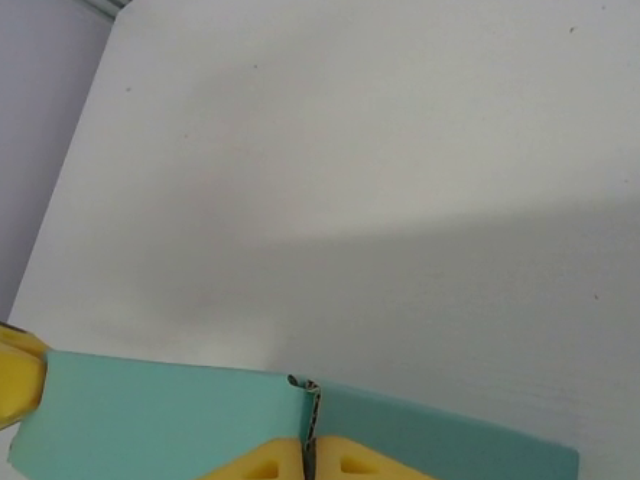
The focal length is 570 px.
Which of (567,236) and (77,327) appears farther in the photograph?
(77,327)

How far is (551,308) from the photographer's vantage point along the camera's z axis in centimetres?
17.3

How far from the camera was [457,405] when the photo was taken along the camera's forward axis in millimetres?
184

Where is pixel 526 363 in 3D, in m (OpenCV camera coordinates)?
(0.063, 0.038, 0.172)

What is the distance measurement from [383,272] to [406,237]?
0.017 meters

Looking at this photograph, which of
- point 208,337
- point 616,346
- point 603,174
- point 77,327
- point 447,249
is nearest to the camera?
point 616,346

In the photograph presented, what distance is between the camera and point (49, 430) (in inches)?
6.81

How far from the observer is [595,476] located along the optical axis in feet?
0.483

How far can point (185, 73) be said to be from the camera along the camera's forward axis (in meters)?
0.471

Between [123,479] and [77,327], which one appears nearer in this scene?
[123,479]

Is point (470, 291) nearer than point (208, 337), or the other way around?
point (470, 291)

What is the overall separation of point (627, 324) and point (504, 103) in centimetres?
9.6

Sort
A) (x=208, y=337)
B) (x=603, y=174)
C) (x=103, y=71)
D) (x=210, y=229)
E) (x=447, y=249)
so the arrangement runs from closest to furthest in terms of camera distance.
1. (x=603, y=174)
2. (x=447, y=249)
3. (x=208, y=337)
4. (x=210, y=229)
5. (x=103, y=71)

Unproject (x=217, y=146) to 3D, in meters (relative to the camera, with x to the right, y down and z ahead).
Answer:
(-0.069, -0.062, 0.379)

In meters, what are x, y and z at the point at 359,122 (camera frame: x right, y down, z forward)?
(0.019, -0.056, 0.274)

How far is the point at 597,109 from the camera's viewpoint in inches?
7.30

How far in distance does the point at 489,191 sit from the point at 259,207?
5.65 inches

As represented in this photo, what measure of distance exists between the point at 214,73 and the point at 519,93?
27.1cm

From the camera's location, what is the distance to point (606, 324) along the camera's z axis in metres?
0.159

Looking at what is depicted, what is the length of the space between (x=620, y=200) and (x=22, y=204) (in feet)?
2.224

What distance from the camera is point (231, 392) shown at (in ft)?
0.369

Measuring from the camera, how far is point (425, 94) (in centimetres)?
24.7

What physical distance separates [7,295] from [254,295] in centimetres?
50.7
